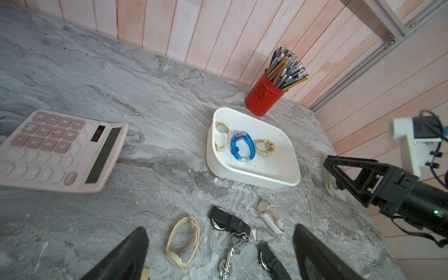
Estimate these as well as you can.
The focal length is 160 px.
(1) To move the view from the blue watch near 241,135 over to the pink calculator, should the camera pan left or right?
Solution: Left
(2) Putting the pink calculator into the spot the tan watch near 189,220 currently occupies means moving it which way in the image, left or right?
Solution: Right
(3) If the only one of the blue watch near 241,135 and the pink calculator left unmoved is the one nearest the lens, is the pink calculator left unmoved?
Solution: Yes
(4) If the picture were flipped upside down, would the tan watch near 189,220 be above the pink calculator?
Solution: Yes
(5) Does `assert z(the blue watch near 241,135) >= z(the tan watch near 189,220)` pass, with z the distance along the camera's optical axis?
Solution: Yes
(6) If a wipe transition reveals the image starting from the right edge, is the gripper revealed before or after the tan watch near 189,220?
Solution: Before
